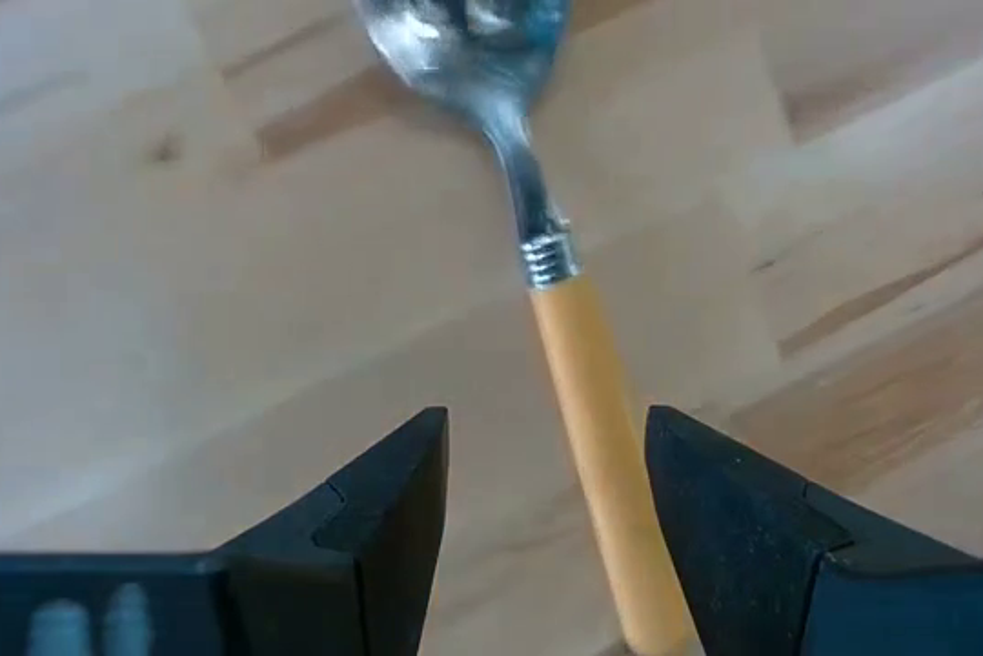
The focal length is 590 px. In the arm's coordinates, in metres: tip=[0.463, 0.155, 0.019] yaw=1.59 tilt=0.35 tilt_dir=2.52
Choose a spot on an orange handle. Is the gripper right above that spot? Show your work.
Orange handle: pixel (587, 410)
Spot straight below the gripper: (521, 408)
Error right in the picture ≈ 0.014 m
Error up in the picture ≈ 0.000 m
Picture right, in the arm's axes = (cos(yaw), sin(yaw)) = (cos(1.59), sin(1.59)) = (-0.019, 1.000)
Picture up, in the arm's axes = (-sin(yaw), cos(yaw)) = (-1.000, -0.019)
Move = error right × picture right + error up × picture up = 0.014 × (-0.019, 1.000) + 0.000 × (-1.000, -0.019) = (0.000, 0.014) m
New position = tip + move = (0.463, 0.155) + (0.000, 0.014) = (0.463, 0.169) m
Length of the move = √(0.000² + 0.014²) = 0.014 m
Lined up (within 0.02 m)? 0.014 < 0.02, so yes
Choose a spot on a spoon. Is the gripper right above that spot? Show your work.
Spoon: pixel (536, 246)
Spot straight below the gripper: (521, 408)
Error right in the picture ≈ 0.002 m
Error up in the picture ≈ 0.036 m
Picture right, in the arm's axes = (cos(yaw), sin(yaw)) = (cos(1.59), sin(1.59)) = (-0.019, 1.000)
Picture up, in the arm's axes = (-sin(yaw), cos(yaw)) = (-1.000, -0.019)
Move = error right × picture right + error up × picture up = 0.002 × (-0.019, 1.000) + 0.036 × (-1.000, -0.019) = (-0.036, 0.001) m
New position = tip + move = (0.463, 0.155) + (-0.036, 0.001) = (0.427, 0.156) m
Length of the move = √((-0.036)² + 0.001²) = 0.036 m
Lined up (within 0.02 m)? 0.036 ≥ 0.02, so no
